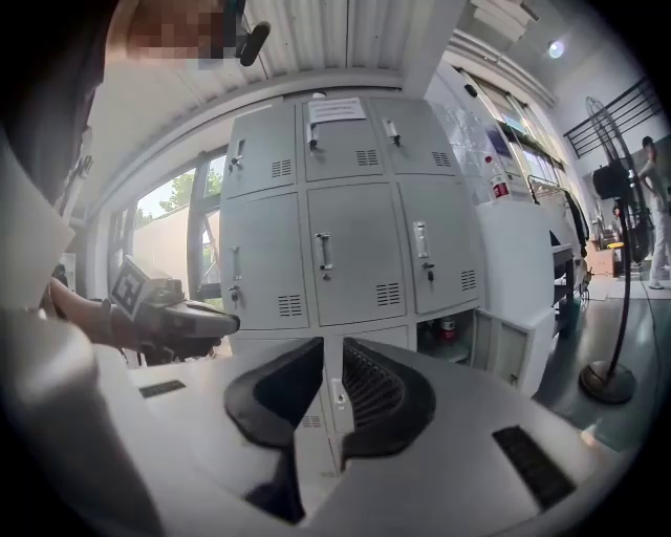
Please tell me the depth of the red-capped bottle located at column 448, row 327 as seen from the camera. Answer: 0.578 metres
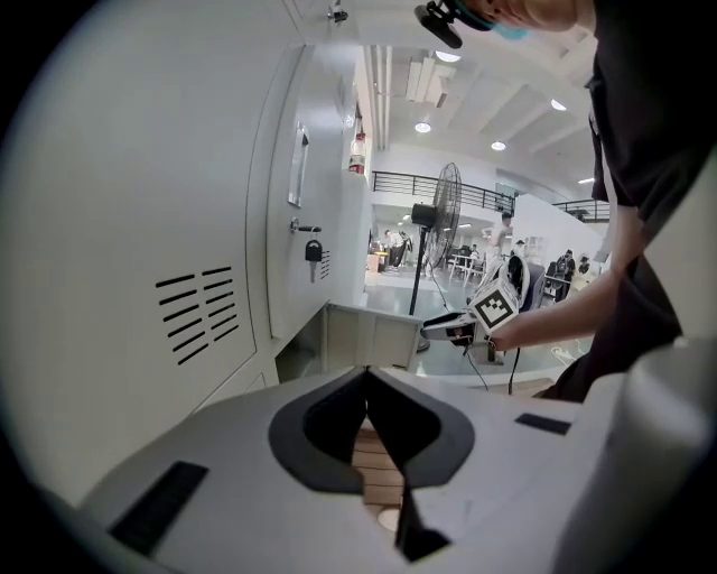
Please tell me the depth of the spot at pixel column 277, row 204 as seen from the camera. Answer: 0.167 metres
